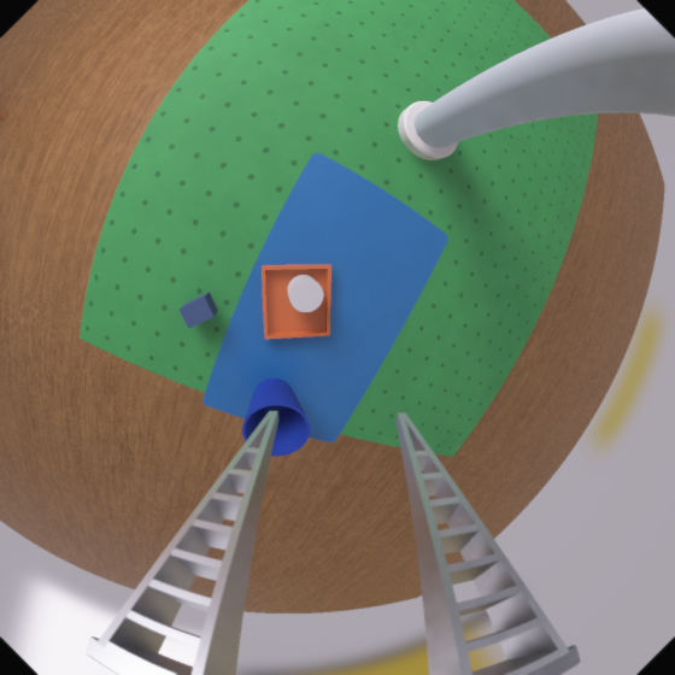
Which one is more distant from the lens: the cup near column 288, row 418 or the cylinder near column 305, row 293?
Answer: The cup.
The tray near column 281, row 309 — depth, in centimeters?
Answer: 35.3 cm.
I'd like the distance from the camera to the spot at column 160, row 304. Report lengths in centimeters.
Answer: 31.4 cm.
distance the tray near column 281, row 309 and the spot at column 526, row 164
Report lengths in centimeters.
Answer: 49.9 cm.
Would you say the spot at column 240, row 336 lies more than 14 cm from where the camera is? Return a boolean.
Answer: True
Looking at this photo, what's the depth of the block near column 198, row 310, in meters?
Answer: 0.302 m.
